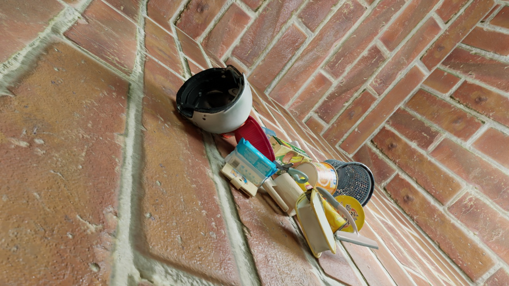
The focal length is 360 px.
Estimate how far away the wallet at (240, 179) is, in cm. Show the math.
Opposite edges: (221, 168), (255, 195)
Real span ≈ 11.8 cm
Span in the image = sqrt((255 - 221)^2 + (195 - 168)^2) = 43 px
Distance from the camera = focal length * real span / span in the image = 360 * 11.8 / 43 = 98.8 cm
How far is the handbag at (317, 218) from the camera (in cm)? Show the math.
Opposite edges: (311, 188), (334, 254)
Real span ≈ 19.2 cm
Span in the image = sqrt((334 - 311)^2 + (254 - 188)^2) = 70 px
Distance from the camera = focal length * real span / span in the image = 360 * 19.2 / 70 = 98.7 cm
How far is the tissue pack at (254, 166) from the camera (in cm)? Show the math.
Opposite edges: (237, 143), (274, 173)
Real span ≈ 14.0 cm
Span in the image = sqrt((274 - 237)^2 + (173 - 143)^2) = 48 px
Distance from the camera = focal length * real span / span in the image = 360 * 14.0 / 48 = 105.0 cm
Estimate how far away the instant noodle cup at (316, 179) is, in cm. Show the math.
Opposite edges: (295, 167), (337, 184)
Real span ≈ 17.0 cm
Span in the image = sqrt((337 - 295)^2 + (184 - 167)^2) = 45 px
Distance from the camera = focal length * real span / span in the image = 360 * 17.0 / 45 = 136.0 cm
